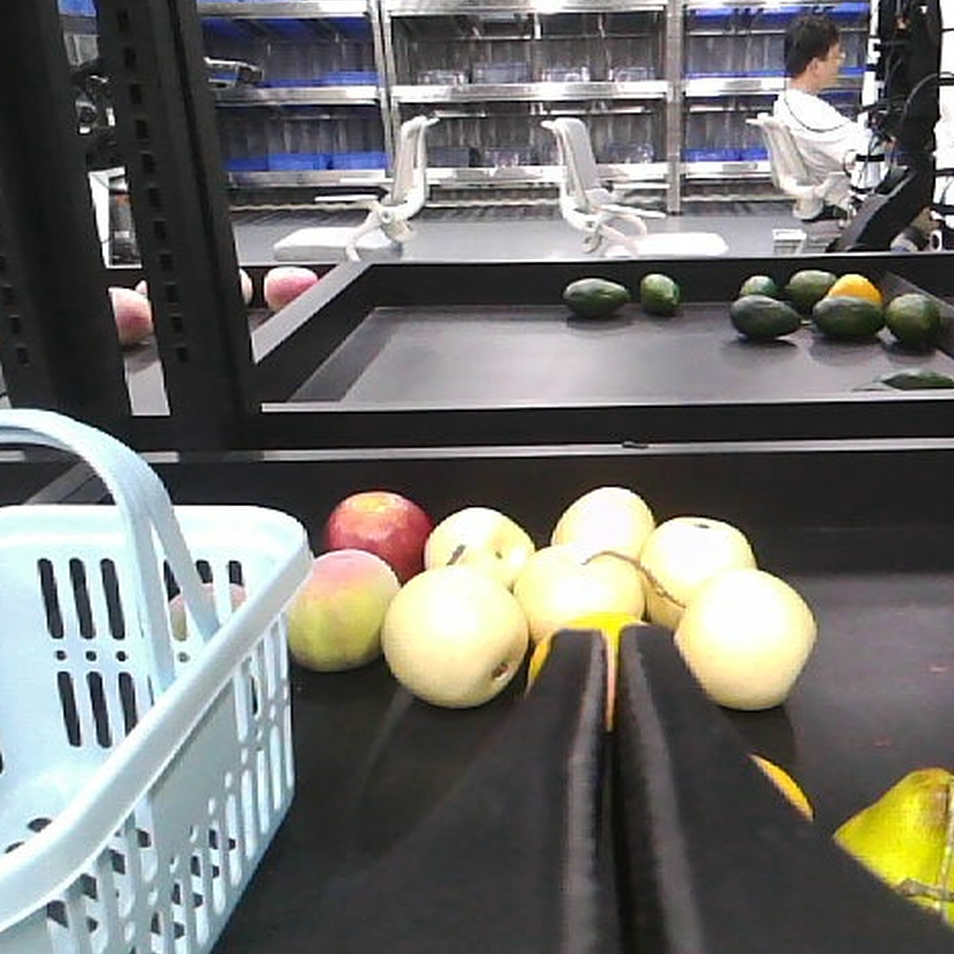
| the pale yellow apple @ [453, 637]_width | 8.3 centimeters |
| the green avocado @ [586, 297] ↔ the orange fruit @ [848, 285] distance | 37.2 centimeters |
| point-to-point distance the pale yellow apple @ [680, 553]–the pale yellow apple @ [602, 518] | 7.0 centimeters |
